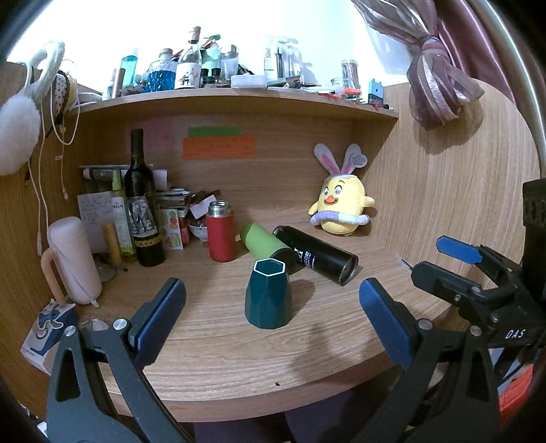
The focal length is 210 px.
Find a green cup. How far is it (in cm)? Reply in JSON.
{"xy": [268, 302], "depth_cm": 26.1}
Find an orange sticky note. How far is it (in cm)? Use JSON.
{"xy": [239, 147], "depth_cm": 55.2}
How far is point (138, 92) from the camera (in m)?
0.290
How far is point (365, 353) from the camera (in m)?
0.220
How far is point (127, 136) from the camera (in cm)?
44.3
